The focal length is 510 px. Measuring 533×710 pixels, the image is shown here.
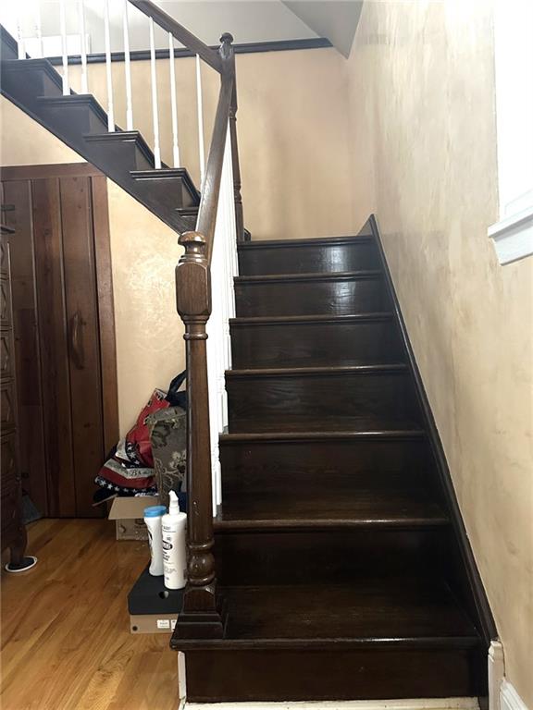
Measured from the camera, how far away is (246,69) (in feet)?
11.3

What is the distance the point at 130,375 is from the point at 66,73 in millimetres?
1749

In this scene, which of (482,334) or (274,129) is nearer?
(482,334)

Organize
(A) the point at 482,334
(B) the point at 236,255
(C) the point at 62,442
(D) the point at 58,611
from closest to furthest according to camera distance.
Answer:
(A) the point at 482,334 → (D) the point at 58,611 → (B) the point at 236,255 → (C) the point at 62,442

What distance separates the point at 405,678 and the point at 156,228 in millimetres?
2819

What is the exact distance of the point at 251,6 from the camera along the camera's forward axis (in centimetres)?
344

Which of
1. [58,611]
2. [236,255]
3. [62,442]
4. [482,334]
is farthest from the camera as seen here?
[62,442]

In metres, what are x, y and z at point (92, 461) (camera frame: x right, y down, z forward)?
(-1.13, 0.70, 3.31)

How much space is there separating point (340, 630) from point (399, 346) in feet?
3.90

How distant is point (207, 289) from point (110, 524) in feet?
7.81

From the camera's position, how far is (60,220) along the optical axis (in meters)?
3.29

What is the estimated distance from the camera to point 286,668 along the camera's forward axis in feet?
4.23

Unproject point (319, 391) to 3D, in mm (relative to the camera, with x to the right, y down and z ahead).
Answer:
(211, 145, 2014)

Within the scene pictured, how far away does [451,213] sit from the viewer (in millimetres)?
1443

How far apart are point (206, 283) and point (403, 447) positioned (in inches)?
36.1

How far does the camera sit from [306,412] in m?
2.00

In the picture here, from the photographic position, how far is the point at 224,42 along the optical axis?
8.48ft

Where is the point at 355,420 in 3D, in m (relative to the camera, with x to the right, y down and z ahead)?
(0.34, 0.25, 1.94)

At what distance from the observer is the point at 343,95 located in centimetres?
340

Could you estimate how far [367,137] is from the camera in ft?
8.95

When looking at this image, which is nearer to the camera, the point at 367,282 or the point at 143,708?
the point at 143,708

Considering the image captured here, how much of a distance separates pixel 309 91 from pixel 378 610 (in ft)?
10.6

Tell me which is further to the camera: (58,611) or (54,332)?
(54,332)
